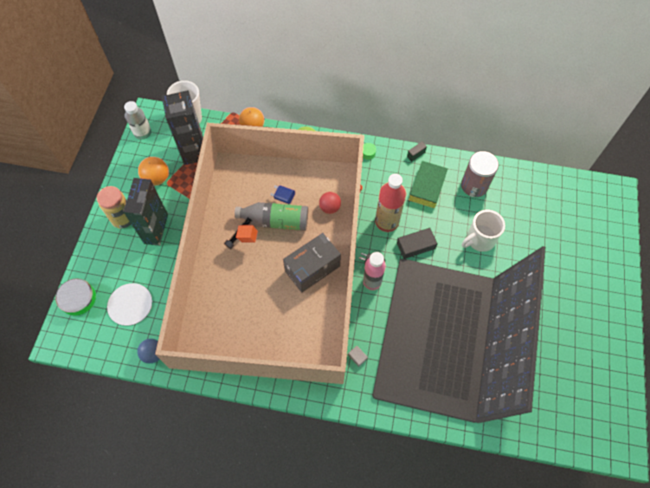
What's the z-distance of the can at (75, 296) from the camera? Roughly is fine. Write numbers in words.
Five feet
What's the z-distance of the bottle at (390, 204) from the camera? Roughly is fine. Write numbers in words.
Five feet
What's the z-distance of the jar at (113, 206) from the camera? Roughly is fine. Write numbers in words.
Five feet
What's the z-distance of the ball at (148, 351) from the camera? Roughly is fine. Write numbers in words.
Four feet
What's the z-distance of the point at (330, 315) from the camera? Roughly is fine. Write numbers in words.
Five feet
